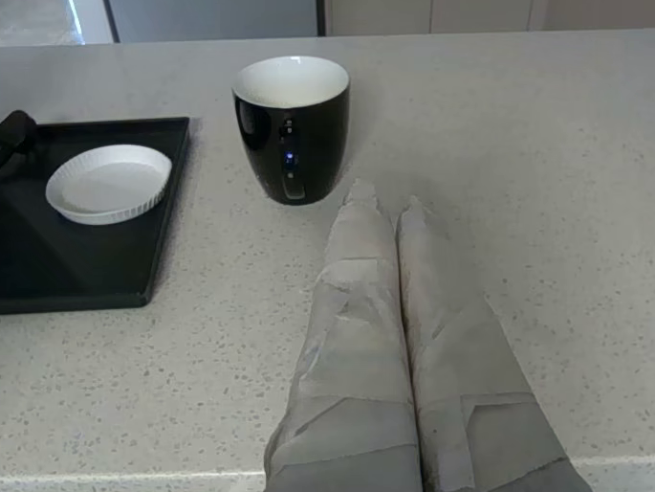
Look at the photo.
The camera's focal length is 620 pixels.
Between the surface at <573, 295> and the surface at <110, 181>, what's the distance?
A: 20 centimetres B: 38 centimetres
-> B: 38 centimetres
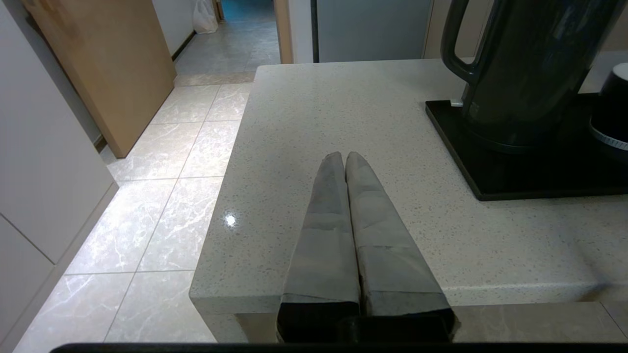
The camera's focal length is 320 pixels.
Between the surface at <221, 281> and the surface at <409, 142>, what's the distance?
A: 36 centimetres B: 17 centimetres
-> A: 36 centimetres
